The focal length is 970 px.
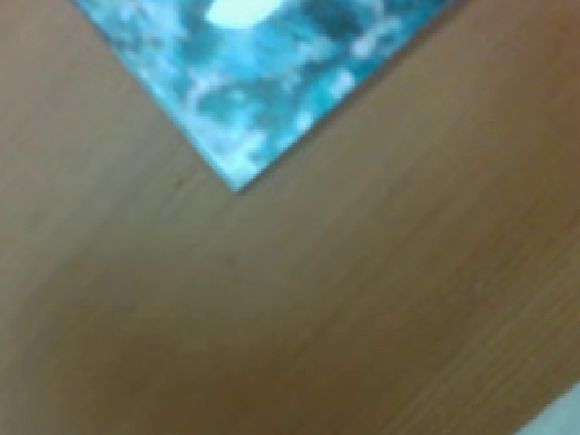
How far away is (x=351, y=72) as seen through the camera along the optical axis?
12.1cm

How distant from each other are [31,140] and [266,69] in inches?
1.18

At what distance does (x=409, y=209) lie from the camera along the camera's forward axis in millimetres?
122

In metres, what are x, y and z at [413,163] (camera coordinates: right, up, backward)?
(0.015, 0.007, -0.122)

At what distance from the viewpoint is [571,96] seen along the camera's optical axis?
0.400 ft

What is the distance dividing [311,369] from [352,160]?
27 millimetres

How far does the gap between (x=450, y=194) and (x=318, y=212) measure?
0.65 inches

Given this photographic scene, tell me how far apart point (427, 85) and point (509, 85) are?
0.033ft

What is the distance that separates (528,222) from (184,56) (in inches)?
1.86

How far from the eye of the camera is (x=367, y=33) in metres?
0.121

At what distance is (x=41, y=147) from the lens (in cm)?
12.1

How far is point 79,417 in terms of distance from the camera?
0.122 meters

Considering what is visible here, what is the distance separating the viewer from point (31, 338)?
0.122 m

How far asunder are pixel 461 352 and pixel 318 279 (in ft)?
0.067

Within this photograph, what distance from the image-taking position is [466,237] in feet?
0.401

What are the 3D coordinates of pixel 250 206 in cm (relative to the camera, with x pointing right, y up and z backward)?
(-0.5, 0.1, -12.2)

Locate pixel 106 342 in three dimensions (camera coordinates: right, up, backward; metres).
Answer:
(-0.023, -0.016, -0.122)

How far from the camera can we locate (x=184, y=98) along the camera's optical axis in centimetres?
12.1
